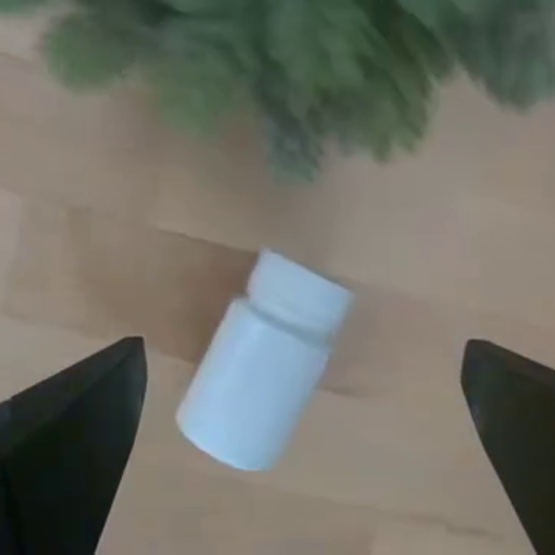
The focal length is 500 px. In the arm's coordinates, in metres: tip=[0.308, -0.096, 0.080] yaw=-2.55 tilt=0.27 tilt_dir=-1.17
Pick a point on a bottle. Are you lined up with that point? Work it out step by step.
Bottle: at (265, 359)
Where the gripper would land: (278, 313)
Error right in the image ≈ -0.004 m
Error up in the image ≈ -0.015 m
Image right, in the arm's axes = (cos(yaw), sin(yaw)) = (cos(-2.55), sin(-2.55)) = (-0.830, -0.558)
Image up, in the arm's axes = (-sin(yaw), cos(yaw)) = (0.558, -0.830)
Move = error right * image right + error up * image up = -0.004 * (-0.830, -0.558) + (-0.015) * (0.558, -0.830) = (-0.005, 0.015) m
Goal = tip + move = (0.308, -0.096) + (-0.005, 0.015) = (0.303, -0.081) m
Length of the move = sqrt((-0.005)^2 + 0.015^2) = 0.016 m
Lined up (within 0.02 m)? 0.016 < 0.02, so yes
